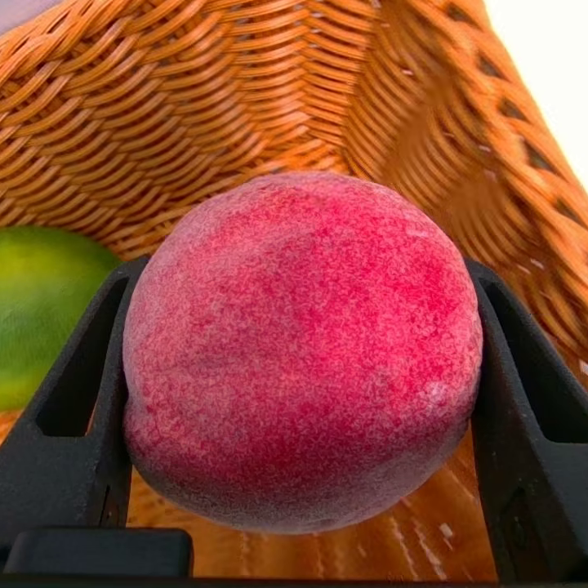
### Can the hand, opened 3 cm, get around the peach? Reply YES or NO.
NO

